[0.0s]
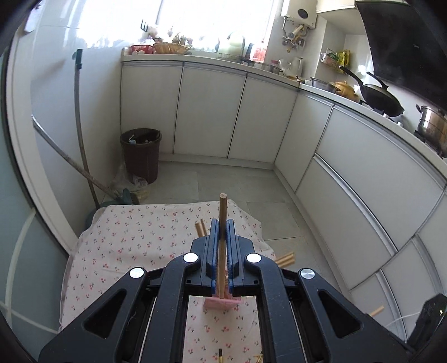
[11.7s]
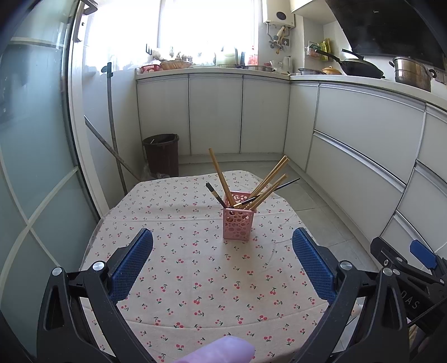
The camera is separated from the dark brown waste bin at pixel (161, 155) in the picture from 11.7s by 104.9 cm.
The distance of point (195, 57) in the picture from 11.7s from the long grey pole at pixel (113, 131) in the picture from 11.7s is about 135.5 cm.
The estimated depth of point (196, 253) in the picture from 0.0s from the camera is 8.4 cm.
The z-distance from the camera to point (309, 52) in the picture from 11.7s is 114.8 cm.
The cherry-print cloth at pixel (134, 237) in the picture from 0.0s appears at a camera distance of 43.6 cm.
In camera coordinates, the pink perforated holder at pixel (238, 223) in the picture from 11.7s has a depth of 39.2 cm.
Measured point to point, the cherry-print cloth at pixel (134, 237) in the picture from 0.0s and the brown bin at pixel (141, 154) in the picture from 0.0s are 55.9 cm apart.
